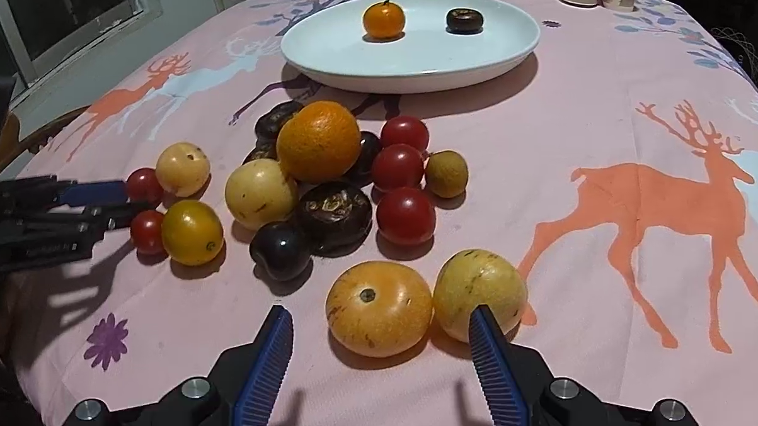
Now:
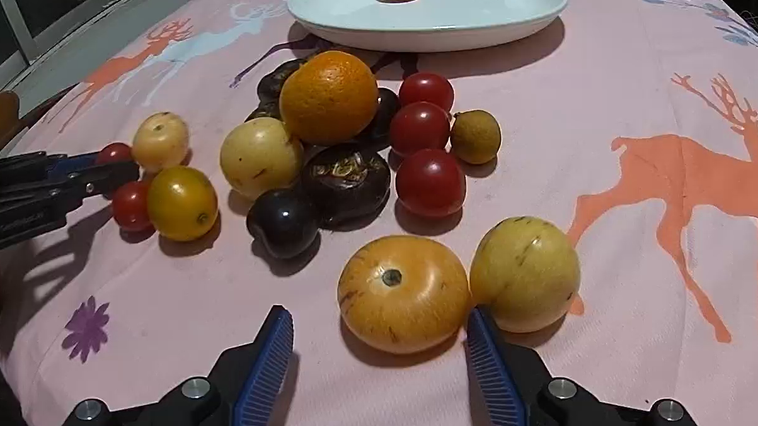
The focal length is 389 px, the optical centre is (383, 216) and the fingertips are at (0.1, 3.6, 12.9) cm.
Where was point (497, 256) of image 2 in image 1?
[451, 286]
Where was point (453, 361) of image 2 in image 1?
[421, 364]
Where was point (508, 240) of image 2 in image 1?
[459, 273]
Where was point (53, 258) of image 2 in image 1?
[81, 289]
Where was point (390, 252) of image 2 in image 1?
[367, 275]
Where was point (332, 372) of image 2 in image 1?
[322, 375]
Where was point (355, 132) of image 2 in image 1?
[341, 172]
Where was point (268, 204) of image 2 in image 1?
[267, 235]
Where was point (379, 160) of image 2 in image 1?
[362, 197]
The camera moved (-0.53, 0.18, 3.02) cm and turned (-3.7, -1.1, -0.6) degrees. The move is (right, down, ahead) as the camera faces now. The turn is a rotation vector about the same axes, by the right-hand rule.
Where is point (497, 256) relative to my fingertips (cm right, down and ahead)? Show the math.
Same point in image 1: (451, 286)
Lens distortion: small
With the camera's turn undone = (451, 286) rotated by (3.7, 1.1, 0.6) degrees = (457, 261)
Parallax in x = 457 - 497 = -40 px
Pixels from centre = 457 - 383 = 74 px
Depth = (focal length * move right - pixels from centre * move ahead) / parallax = (389 * (-0.53) - 74 * 3.02) / (-40) = (-206.17 - 223.48) / (-40) = -429.65 / (-40) = 10.7 cm
Right of the camera ≈ 3.3 cm
Down from the camera ≈ 1.1 cm
From the fingertips = (right, down, depth) - fingertips = (3.3, 1.1, 10.7) - (0.1, 3.6, 12.9) = (3.2, -2.5, -2.2) cm
Between the fingers? no
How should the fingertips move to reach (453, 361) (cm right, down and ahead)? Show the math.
Same point in image 1: (421, 364)
Lens distortion: small
With the camera's turn undone = (421, 364) rotated by (3.7, 1.1, 0.6) degrees = (426, 337)
Parallax in x = 426 - 453 = -27 px
Pixels from centre = 426 - 383 = 43 px
Depth = (focal length * move right - pixels from centre * move ahead) / parallax = (389 * (-0.53) - 43 * 3.02) / (-27) = (-206.17 - 129.86) / (-27) = -336.03 / (-27) = 12.4 cm
Right of the camera ≈ 2.4 cm
Down from the camera ≈ 4.9 cm
From the fingertips = (right, down, depth) - fingertips = (2.4, 4.9, 12.4) - (0.1, 3.6, 12.9) = (2.3, 1.3, -0.5) cm
Between the fingers? maybe
